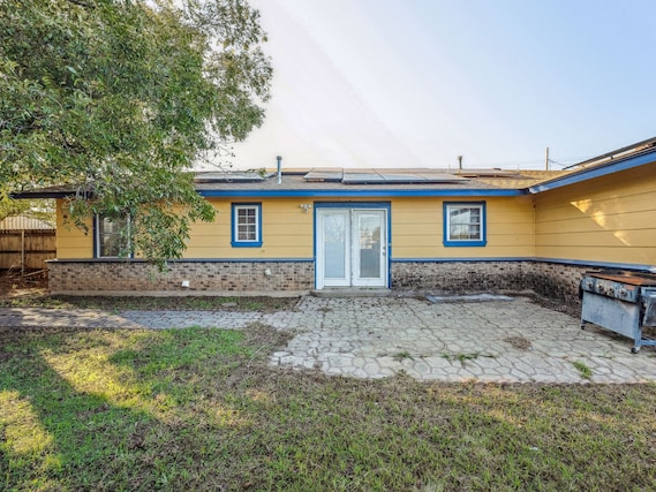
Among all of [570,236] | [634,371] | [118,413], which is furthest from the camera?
[570,236]

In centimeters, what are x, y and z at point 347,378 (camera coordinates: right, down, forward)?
(22, 141, 305)

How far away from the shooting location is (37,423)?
2.39 metres

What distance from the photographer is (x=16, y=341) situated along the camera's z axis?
167 inches

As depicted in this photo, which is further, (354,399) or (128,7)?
(128,7)

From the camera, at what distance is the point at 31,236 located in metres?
10.3

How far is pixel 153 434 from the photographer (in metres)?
2.21

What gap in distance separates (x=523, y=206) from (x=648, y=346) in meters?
4.45

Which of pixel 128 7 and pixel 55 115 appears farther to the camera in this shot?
pixel 128 7

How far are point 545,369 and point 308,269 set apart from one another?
17.6ft

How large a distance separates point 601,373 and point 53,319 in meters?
8.20

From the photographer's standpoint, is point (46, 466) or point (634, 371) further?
point (634, 371)

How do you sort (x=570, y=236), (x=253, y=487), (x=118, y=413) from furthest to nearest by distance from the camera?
(x=570, y=236)
(x=118, y=413)
(x=253, y=487)

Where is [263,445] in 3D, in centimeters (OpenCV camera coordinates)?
(-45, 142, 207)

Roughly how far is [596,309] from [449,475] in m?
4.17

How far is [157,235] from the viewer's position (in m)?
4.05

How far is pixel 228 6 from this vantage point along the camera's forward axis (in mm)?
7301

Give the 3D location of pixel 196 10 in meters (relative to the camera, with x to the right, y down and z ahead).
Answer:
(-3.14, -5.67, 7.15)

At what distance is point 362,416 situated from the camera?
2.37 metres

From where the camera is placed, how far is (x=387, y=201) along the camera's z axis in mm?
7530

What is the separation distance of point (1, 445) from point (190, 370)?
1.37m

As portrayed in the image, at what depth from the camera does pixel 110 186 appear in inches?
138

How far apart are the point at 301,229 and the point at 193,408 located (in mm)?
5341
